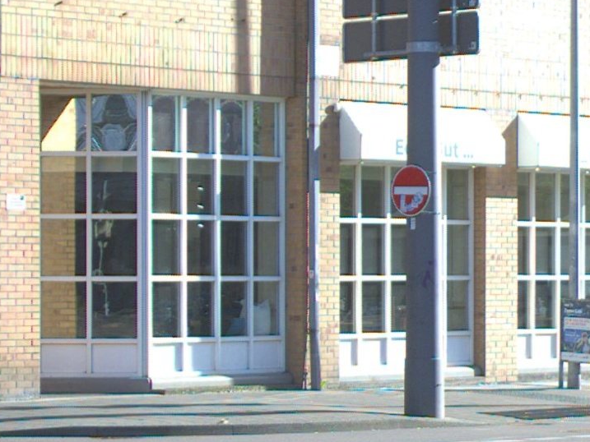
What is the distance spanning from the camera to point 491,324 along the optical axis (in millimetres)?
40517

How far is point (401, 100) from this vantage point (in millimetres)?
38865

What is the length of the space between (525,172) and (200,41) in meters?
6.64

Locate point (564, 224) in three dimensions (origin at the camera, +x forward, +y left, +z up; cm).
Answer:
(4164, -397, -5)

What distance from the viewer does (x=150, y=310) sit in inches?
1724

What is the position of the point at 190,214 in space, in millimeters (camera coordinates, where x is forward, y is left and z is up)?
(44654, 1648, 99)

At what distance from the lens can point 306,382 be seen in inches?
1476

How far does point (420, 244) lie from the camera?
39183 mm

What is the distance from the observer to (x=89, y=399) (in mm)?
34463

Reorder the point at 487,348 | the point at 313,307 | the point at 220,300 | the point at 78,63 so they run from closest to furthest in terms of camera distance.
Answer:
the point at 78,63
the point at 313,307
the point at 487,348
the point at 220,300

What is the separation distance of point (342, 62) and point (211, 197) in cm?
760

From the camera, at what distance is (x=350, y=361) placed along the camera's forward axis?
37868mm

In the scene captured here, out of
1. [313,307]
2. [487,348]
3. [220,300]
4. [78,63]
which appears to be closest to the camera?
[78,63]

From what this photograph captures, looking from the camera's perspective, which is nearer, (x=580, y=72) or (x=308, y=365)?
(x=308, y=365)

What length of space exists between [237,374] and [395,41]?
5.16 m

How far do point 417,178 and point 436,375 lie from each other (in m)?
2.75

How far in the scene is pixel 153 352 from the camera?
36.0 metres

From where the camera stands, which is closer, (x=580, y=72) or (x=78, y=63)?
(x=78, y=63)

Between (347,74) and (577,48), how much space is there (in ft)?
16.8

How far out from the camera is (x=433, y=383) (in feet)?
128

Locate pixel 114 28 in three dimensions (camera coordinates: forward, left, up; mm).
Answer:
(34967, 2220, 2363)

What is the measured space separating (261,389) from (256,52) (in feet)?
14.3
